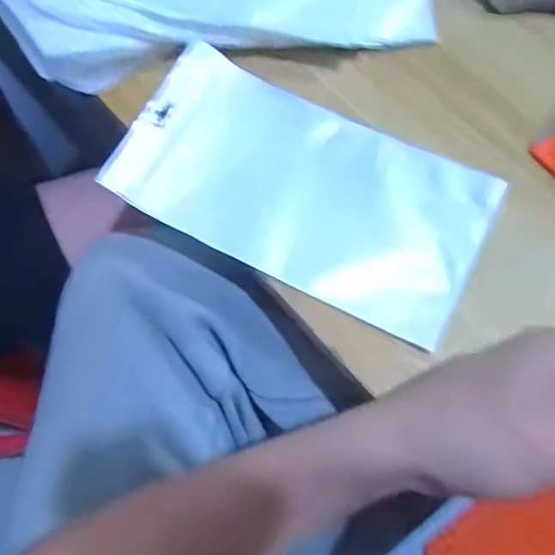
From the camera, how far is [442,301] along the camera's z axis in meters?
0.328

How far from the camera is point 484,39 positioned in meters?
0.399

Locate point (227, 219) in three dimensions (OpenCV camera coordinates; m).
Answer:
(-0.034, -0.039, 0.350)

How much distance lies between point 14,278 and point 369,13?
61.6 cm

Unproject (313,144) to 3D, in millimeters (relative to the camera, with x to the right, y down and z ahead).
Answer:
(26, -96, 373)

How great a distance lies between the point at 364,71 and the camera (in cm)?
39.4

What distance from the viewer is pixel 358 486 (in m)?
0.245

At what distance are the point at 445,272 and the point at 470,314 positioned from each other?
0.067 metres

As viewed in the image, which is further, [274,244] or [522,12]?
[522,12]

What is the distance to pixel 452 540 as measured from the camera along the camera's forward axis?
0.281 metres

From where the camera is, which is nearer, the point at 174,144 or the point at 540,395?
the point at 540,395

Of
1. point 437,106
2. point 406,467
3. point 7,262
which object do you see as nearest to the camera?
point 406,467

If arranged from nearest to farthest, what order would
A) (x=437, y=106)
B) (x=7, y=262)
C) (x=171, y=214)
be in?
(x=171, y=214)
(x=437, y=106)
(x=7, y=262)

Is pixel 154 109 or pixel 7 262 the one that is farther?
pixel 7 262

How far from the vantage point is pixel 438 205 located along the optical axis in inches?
13.85

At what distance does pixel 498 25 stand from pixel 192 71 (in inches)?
9.37

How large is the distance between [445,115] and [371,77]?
0.202 ft

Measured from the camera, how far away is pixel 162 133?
0.356 metres

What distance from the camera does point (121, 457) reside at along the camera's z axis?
13.71 inches

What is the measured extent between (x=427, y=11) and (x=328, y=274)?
0.228m

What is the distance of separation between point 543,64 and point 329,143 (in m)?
0.177

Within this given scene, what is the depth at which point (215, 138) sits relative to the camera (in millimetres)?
365

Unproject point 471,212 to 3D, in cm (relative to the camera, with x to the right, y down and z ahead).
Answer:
(12.9, -4.3, 34.4)
